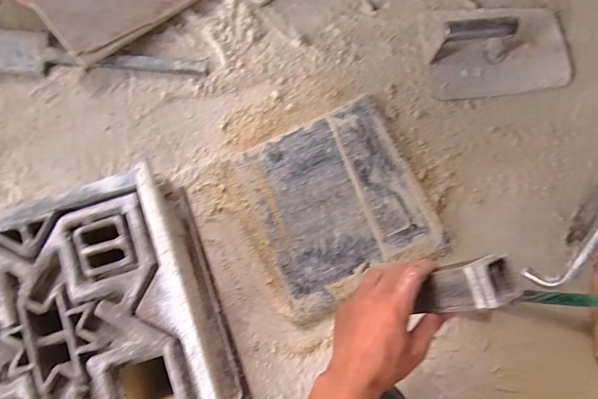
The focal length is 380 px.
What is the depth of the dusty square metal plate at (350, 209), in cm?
56.3
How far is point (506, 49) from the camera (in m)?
0.53
